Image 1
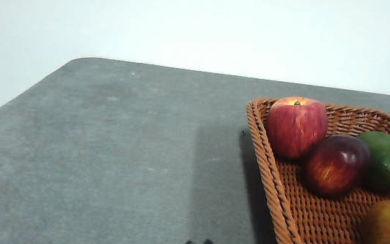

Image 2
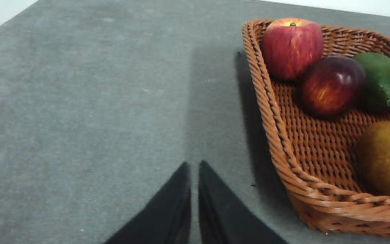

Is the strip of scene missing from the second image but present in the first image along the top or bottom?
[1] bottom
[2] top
2
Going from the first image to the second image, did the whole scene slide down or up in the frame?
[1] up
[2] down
1
